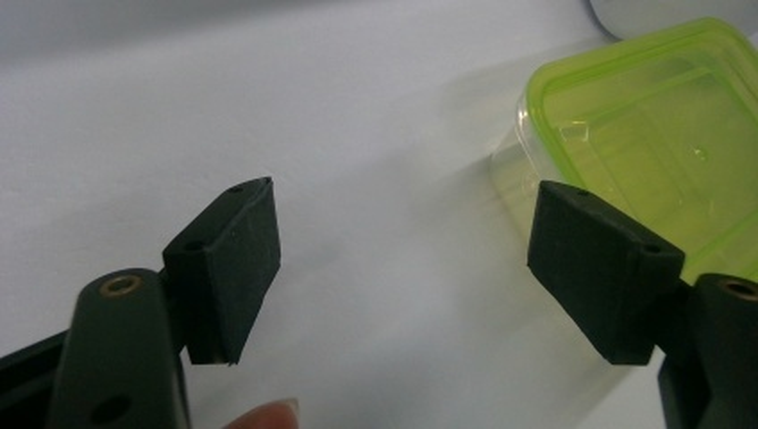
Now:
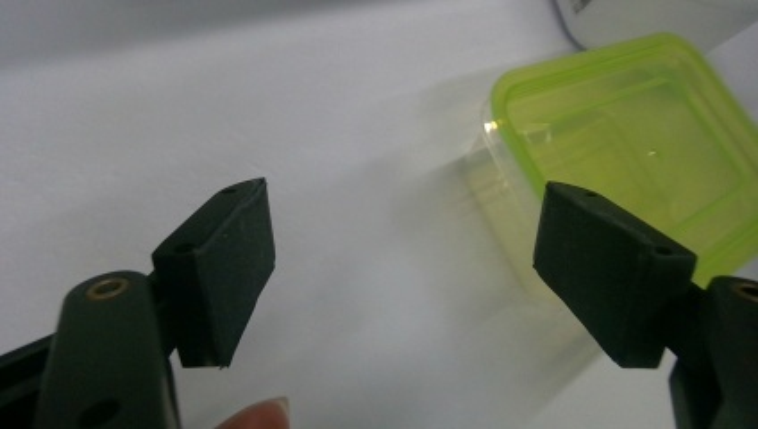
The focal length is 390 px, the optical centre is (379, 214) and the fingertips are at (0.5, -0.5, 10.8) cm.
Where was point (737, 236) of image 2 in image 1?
out of view
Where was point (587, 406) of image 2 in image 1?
[619, 425]
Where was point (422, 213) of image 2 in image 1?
[445, 215]
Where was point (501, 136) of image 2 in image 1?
[534, 132]
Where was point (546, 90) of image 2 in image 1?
[583, 84]
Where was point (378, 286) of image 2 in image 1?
[394, 289]
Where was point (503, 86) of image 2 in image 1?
[539, 80]
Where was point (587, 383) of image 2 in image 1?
[619, 400]
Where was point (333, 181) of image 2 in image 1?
[347, 179]
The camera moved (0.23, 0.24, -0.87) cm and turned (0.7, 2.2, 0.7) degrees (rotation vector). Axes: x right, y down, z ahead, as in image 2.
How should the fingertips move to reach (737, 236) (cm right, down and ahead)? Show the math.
Same point in image 1: out of view, so can't triangulate
Estimated depth ~ 18.0 cm
Right of the camera ~ 16.7 cm
Down from the camera ~ 1.0 cm
From the fingertips = (right, down, depth) - fingertips = (16.7, 1.0, 18.0) - (0.5, -0.5, 10.8) = (16.2, 1.5, 7.2) cm
Would closing now pinch that exact spot? no
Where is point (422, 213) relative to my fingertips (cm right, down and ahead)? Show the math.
Same point in image 1: (445, 215)
Lens distortion: small
With the camera's turn undone = (445, 215) rotated by (-0.7, -2.2, -0.7) degrees = (430, 219)
Shift in x = 430 - 422 = 8 px, too small to triangulate
Estimated depth ~ 17.9 cm
Right of the camera = (x - centre x) * depth / focal length = (422 - 379) * 17.9 / 390 = 2.0 cm
Down from the camera = (y - centre y) * depth / focal length = (213 - 214) * 17.9 / 390 = 0.0 cm
From the fingertips = (right, down, depth) - fingertips = (2.0, 0.0, 17.9) - (0.5, -0.5, 10.8) = (1.5, 0.5, 7.1) cm
Would closing now pinch that exact spot? no
